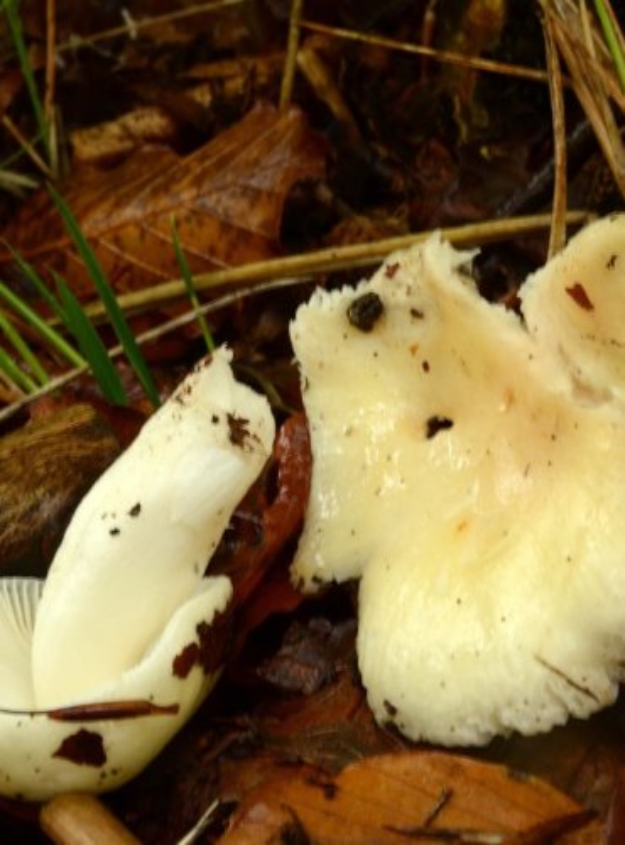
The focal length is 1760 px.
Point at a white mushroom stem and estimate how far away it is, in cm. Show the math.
Position in the image: (147, 533)
Opposite edges: (39, 705), (239, 384)
Apparent size = √((239 − 39)² + (705 − 384)²) = 378 px
Physical size ≈ 5.7 cm
Depth = focal length × physical size ÷ apparent size = 1760 × 5.7 ÷ 378 = 26.5 cm
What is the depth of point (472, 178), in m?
0.348
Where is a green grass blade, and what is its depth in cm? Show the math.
Position in the image: (107, 299)
Opposite edges: (51, 185), (157, 406)
Apparent size = √((157 − 51)² + (406 − 185)²) = 245 px
Physical size ≈ 4.4 cm
Depth = focal length × physical size ÷ apparent size = 1760 × 4.4 ÷ 245 = 31.6 cm
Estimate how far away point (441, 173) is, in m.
0.359
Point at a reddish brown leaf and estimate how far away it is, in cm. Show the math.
Position in the image: (267, 529)
Opposite edges: (235, 649), (299, 414)
Apparent size = √((299 − 235)² + (649 − 414)²) = 244 px
Physical size ≈ 3.9 cm
Depth = focal length × physical size ÷ apparent size = 1760 × 3.9 ÷ 244 = 28.1 cm
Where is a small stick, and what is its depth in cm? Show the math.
Position in the image: (338, 257)
Opposite edges: (85, 308), (586, 212)
Apparent size = √((586 − 85)² + (308 − 212)²) = 510 px
Physical size ≈ 9.7 cm
Depth = focal length × physical size ÷ apparent size = 1760 × 9.7 ÷ 510 = 33.5 cm
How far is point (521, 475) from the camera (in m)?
0.264
